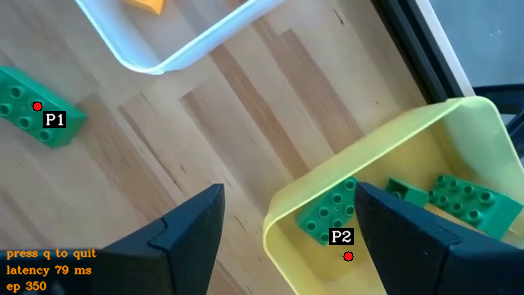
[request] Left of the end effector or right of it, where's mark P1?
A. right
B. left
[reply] B
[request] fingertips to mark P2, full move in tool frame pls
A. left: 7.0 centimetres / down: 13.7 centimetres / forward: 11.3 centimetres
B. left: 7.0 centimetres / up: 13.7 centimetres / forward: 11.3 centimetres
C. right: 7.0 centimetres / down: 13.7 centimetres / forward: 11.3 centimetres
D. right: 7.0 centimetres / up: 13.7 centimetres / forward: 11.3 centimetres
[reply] C
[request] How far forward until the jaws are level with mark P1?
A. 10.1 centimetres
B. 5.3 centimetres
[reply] A
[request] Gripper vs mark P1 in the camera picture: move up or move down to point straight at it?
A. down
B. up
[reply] B
